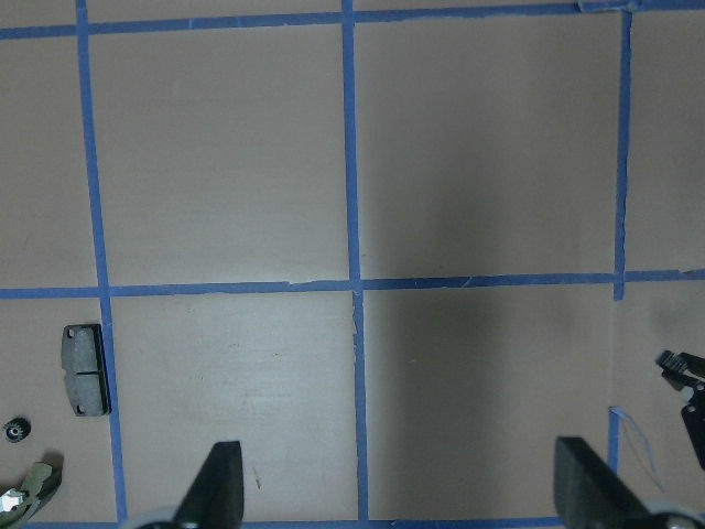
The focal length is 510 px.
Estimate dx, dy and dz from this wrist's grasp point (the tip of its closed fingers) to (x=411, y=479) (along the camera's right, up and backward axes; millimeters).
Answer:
(42, -150, -336)

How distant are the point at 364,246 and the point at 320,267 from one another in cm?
4.5

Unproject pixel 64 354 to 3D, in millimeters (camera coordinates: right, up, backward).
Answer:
(-277, -84, -486)

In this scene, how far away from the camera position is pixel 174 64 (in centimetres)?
45.9

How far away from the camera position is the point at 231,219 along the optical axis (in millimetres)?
473

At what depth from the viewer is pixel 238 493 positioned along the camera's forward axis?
0.464ft

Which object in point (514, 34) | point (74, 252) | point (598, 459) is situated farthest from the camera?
point (74, 252)

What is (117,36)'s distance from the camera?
0.46 m

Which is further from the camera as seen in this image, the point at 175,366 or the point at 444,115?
the point at 175,366

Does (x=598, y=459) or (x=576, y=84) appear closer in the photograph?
(x=598, y=459)

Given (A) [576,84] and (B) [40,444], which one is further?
(B) [40,444]

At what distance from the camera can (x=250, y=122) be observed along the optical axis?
0.46 meters

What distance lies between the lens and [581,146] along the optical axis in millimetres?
457

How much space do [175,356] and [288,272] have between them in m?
0.14

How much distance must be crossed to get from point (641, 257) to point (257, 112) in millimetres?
374

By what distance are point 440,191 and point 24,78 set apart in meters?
0.39

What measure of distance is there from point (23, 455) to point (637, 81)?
67.8cm

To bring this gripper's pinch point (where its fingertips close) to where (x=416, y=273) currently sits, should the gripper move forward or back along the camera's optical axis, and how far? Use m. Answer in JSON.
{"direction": "forward", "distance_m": 0.314}

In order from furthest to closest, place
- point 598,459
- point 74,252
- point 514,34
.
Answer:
1. point 74,252
2. point 514,34
3. point 598,459

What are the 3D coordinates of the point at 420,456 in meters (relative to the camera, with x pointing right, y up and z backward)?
(0.062, -0.184, -0.493)

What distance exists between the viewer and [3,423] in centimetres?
50.1

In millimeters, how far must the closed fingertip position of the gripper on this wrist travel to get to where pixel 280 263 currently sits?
332

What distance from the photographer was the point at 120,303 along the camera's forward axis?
0.48 meters

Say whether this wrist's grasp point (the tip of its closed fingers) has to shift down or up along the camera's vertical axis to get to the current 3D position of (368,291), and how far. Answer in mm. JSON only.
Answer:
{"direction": "up", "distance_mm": 34}

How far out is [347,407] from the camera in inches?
19.28

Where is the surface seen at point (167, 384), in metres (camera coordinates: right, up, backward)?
(-0.180, -0.113, -0.492)

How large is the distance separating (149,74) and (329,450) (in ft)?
1.27
